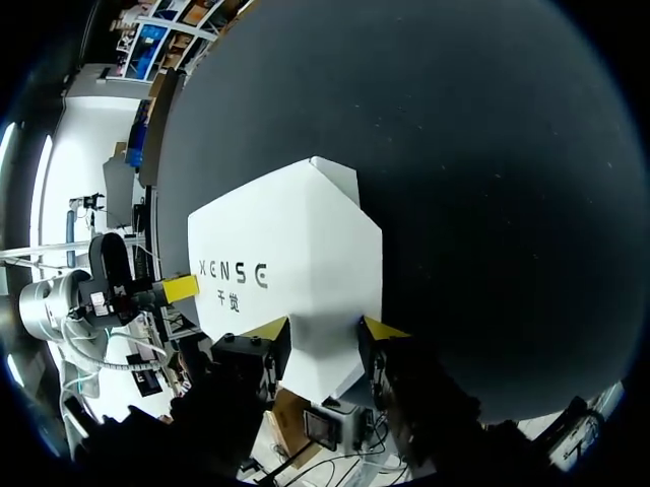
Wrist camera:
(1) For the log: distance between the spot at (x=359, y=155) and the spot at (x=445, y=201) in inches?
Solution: about 2.4 inches
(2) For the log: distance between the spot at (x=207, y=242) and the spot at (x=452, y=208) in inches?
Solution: about 7.8 inches
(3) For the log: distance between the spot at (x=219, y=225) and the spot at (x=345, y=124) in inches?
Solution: about 5.0 inches
